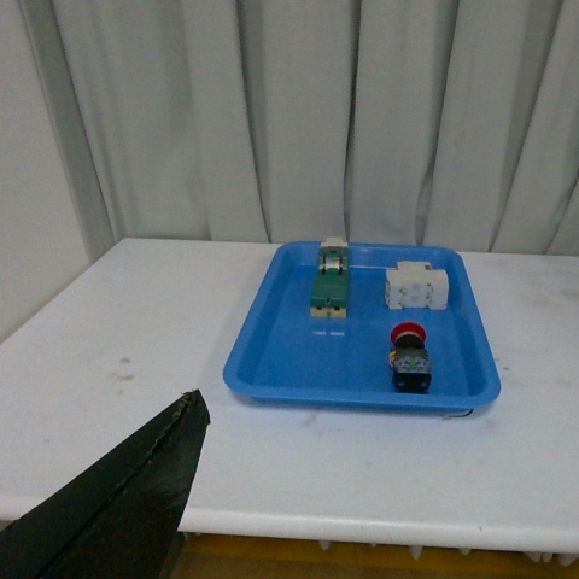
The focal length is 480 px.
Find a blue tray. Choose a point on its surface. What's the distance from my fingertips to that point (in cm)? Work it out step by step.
Where the fingertips would meet: pixel (391, 398), depth ~ 10.2 cm
Blue tray: pixel (292, 356), depth ~ 52.8 cm
Ahead = object depth - fingertip depth = 52.8 - 10.2 = 42.6 cm
Right of the fingertips ~ -7.1 cm
Down from the fingertips ~ 4.4 cm
Straight-line distance = sqrt(ahead**2 + right**2 + down**2) = sqrt(42.6**2 + (-7.1)**2 + 4.4**2) = 43.4 cm
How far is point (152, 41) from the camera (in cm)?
61.1
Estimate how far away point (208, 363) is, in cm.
51.8
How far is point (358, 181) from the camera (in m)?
0.693
